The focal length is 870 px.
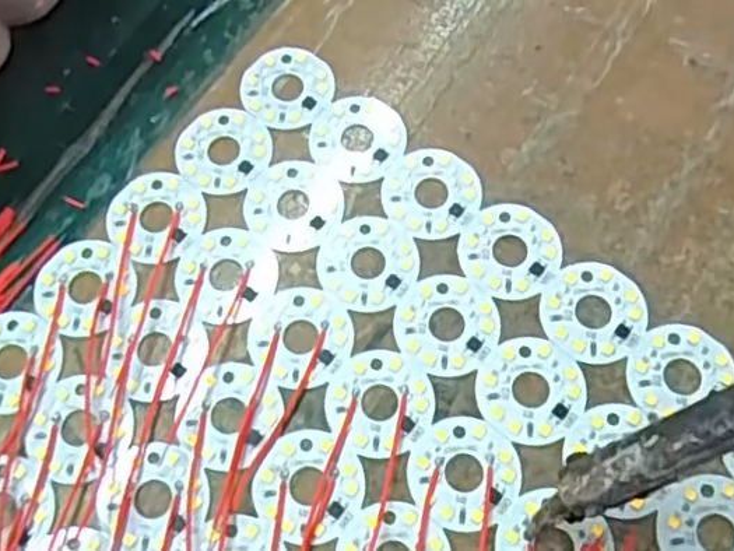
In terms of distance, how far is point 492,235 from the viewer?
0.267 m

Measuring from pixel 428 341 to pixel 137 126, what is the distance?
4.86 inches

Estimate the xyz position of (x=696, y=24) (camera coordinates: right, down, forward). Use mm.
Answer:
(111, -85, 293)

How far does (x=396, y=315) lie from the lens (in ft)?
0.850

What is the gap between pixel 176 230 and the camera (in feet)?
0.891

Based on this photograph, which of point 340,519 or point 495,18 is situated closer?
point 340,519

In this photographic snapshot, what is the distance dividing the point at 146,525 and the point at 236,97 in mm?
139

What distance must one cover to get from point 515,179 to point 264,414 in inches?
4.20

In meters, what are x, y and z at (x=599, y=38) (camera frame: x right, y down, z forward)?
(0.078, -0.080, 0.292)

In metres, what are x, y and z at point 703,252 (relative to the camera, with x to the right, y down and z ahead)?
(0.102, -0.007, 0.264)

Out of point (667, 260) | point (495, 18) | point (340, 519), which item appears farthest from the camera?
point (495, 18)

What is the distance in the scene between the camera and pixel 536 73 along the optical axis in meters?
0.288

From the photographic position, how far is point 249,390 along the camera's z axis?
252 millimetres

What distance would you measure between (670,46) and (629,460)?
0.156m

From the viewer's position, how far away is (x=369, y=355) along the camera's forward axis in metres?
0.255

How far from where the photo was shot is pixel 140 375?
0.255 metres

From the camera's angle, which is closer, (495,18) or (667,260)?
(667,260)

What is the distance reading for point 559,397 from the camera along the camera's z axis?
0.248m

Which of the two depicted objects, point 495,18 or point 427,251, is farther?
point 495,18

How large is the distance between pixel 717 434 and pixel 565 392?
63 mm

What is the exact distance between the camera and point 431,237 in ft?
0.879

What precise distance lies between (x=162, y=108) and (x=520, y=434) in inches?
6.25

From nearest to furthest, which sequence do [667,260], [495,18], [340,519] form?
[340,519]
[667,260]
[495,18]
